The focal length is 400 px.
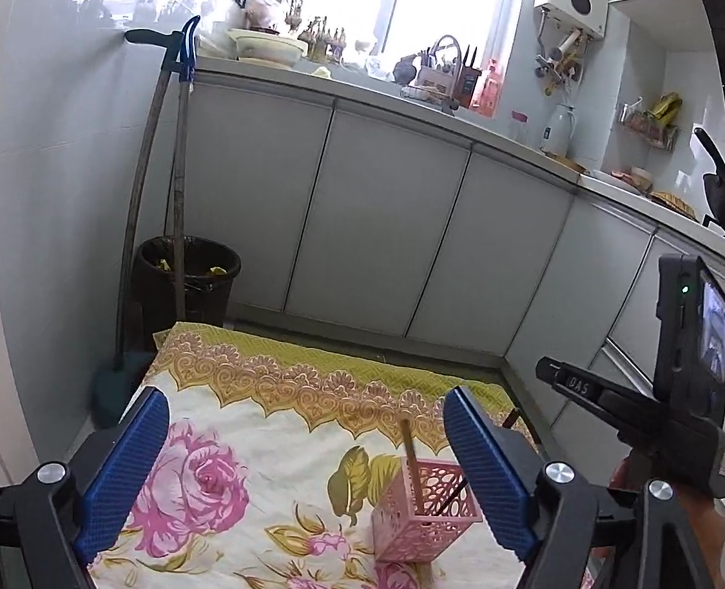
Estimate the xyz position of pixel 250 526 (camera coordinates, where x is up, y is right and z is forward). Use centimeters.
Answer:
(-23.7, -10.6, 34.3)

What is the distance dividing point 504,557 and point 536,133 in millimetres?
1634

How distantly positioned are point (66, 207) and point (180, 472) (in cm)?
43.6

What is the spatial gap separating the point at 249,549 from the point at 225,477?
0.090 m

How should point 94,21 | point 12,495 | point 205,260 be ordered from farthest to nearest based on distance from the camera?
point 205,260 → point 94,21 → point 12,495

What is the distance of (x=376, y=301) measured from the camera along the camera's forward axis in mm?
1232

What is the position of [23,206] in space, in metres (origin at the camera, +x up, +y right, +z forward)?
(0.114, -0.431, 0.363)

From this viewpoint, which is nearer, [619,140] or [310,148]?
[310,148]

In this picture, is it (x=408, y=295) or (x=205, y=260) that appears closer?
(x=205, y=260)

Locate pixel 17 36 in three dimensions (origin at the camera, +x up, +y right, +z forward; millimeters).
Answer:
(287, -363, 235)

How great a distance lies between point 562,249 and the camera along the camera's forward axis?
117.4 centimetres

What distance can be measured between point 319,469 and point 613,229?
1001mm

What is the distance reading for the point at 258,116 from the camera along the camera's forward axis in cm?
94.2

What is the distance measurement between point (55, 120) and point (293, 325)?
3.087 feet

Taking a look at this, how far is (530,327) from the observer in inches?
50.32

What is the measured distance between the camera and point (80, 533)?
0.183 ft

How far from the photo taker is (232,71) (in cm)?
86.7

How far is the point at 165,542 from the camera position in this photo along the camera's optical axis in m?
0.288

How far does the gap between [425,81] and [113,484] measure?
166.3 centimetres

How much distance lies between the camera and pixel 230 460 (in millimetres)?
404

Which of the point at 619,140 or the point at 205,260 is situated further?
the point at 619,140

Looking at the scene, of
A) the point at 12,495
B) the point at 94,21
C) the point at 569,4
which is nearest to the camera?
the point at 12,495

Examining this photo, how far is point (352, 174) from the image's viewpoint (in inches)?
41.18
